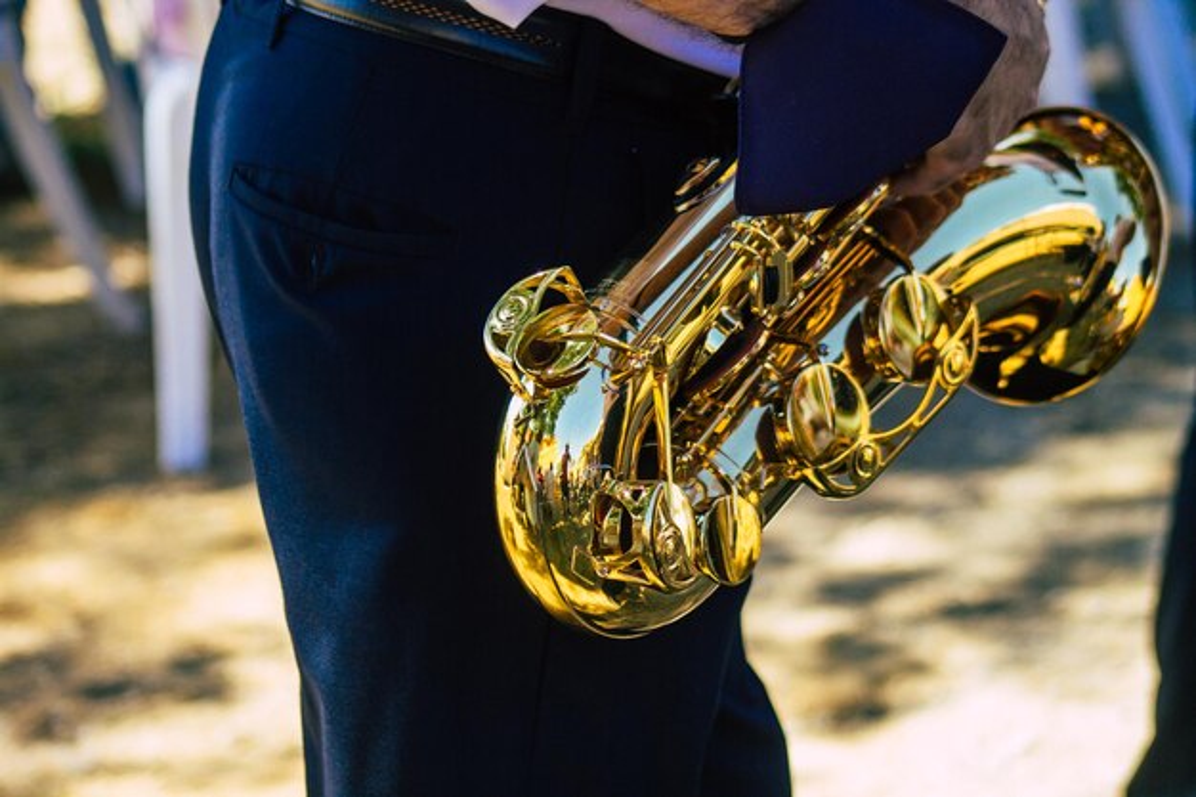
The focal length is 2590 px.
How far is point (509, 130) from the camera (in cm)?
126.1
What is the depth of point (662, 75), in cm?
127.9
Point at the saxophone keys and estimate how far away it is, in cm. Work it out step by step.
Position in the image: (908, 327)
Opposite edges: (898, 379), (919, 274)
Size in the image = √((919 − 898)² + (379 − 274)²) = 107 px
Actual size ≈ 5.6 cm
Depth = focal length × actual size ÷ size in the image = 2590 × 5.6 ÷ 107 = 135.6 cm
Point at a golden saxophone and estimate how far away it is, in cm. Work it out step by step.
Position in the image: (799, 356)
Opposite edges: (501, 505), (1154, 184)
Size in the image = √((1154 − 501)² + (505 − 184)²) = 728 px
Actual size ≈ 36.9 cm
Depth = focal length × actual size ÷ size in the image = 2590 × 36.9 ÷ 728 = 131.3 cm
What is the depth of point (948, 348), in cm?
138.4
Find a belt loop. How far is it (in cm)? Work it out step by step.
Position in the image: (585, 69)
Opposite edges: (577, 121), (593, 20)
Size in the image = √((593 − 577)² + (121 − 20)²) = 102 px
Actual size ≈ 4.9 cm
Depth = focal length × actual size ÷ size in the image = 2590 × 4.9 ÷ 102 = 124.4 cm
